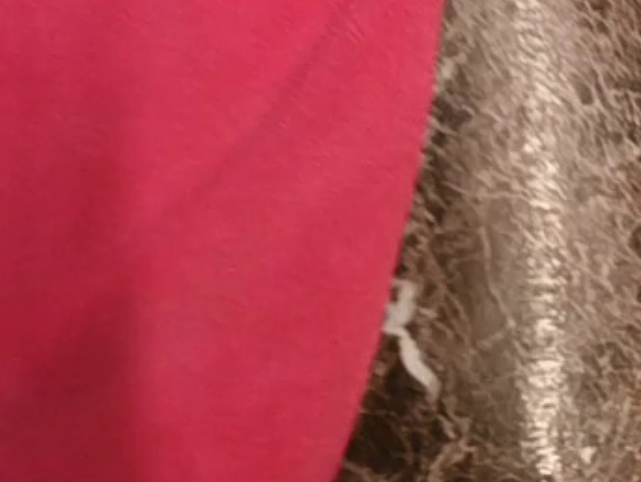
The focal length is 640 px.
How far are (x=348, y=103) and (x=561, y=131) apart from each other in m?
0.050

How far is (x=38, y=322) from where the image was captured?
14.3cm

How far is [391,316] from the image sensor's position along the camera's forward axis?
141mm

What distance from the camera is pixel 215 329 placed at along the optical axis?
0.466 ft

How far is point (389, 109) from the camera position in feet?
0.454

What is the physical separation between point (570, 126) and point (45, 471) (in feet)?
0.499

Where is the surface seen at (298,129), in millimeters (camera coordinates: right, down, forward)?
(-5, -24, 140)

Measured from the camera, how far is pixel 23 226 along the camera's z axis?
0.143 m

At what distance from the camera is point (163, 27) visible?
0.141m

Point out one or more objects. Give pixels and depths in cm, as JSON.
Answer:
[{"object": "towel", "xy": [79, 174], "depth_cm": 14.2}]

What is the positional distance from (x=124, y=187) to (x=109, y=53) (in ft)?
0.107

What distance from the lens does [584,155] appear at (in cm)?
13.9

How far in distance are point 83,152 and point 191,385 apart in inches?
2.36

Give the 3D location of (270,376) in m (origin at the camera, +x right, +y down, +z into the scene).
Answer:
(-0.011, 0.030, 0.142)

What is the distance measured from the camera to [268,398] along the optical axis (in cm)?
14.2
